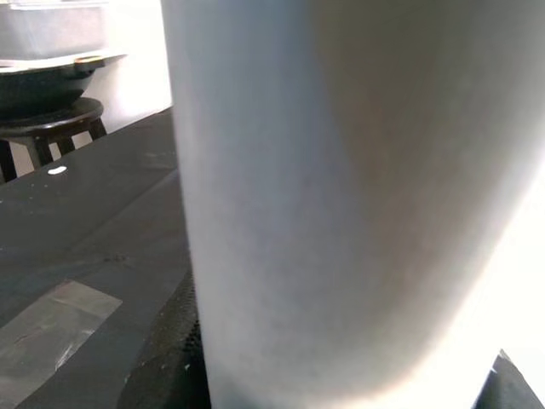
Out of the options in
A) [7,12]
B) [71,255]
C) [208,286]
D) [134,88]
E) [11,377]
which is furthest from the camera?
[134,88]

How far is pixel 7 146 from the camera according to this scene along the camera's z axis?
837 millimetres

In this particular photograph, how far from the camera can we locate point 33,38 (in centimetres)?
63.7

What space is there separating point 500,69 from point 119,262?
0.287 m

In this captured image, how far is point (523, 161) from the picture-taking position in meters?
0.048

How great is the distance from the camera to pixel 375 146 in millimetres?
46

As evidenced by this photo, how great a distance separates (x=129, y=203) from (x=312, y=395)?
328mm

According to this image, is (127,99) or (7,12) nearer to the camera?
(7,12)

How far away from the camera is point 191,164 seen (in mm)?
59

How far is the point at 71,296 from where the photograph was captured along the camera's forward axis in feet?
0.815

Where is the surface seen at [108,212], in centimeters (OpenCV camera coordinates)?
(-16.1, 1.1, 33.5)

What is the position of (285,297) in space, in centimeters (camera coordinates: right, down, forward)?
(0.2, 1.6, 5.6)

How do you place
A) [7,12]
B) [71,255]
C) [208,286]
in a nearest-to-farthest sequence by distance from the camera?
1. [208,286]
2. [71,255]
3. [7,12]

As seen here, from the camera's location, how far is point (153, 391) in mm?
61

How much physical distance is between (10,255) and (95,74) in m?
0.740

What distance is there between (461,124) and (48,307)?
28.2 cm

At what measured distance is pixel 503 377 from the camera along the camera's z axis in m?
0.064

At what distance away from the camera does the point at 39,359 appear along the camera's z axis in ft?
0.687

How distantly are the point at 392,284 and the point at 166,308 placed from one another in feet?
0.159

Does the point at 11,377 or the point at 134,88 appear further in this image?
the point at 134,88

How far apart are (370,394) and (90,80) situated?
0.948 m

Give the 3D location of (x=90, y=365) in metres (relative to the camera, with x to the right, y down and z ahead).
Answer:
(-0.110, 0.099, 0.206)

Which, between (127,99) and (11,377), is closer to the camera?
(11,377)
